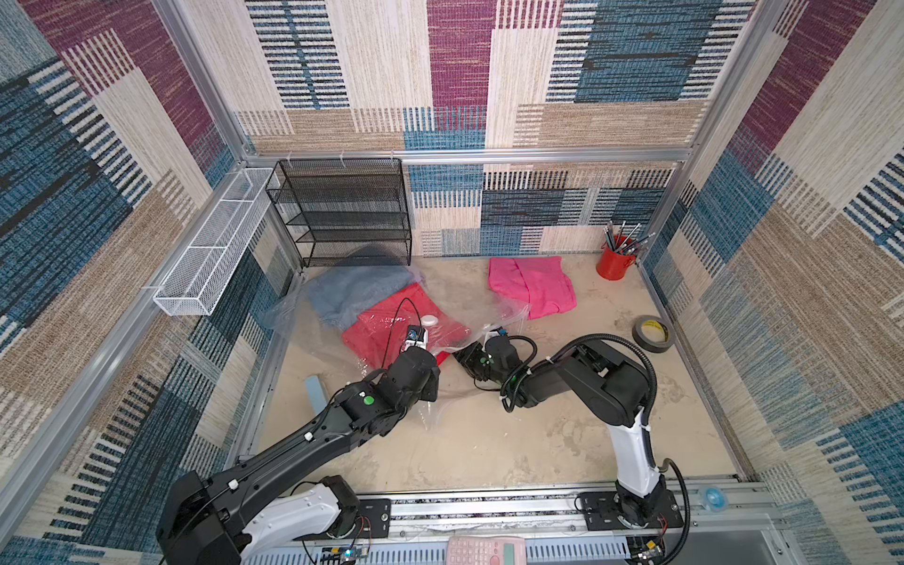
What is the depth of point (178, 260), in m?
0.69
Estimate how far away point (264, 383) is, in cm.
100.9
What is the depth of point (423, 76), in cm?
81.5
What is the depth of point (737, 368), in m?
0.85
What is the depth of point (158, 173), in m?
0.69
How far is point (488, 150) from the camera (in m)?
0.97
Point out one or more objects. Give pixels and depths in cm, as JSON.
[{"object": "blue tape dispenser", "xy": [716, 498], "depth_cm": 77.1}, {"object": "red pen holder cup", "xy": [618, 253], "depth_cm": 107.3}, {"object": "white wire mesh basket", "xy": [198, 279], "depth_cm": 72.4}, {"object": "blue denim jeans", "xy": [340, 294], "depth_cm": 105.0}, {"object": "grey tape roll", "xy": [652, 329], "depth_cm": 103.4}, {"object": "black mesh shelf rack", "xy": [336, 211], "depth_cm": 111.5}]
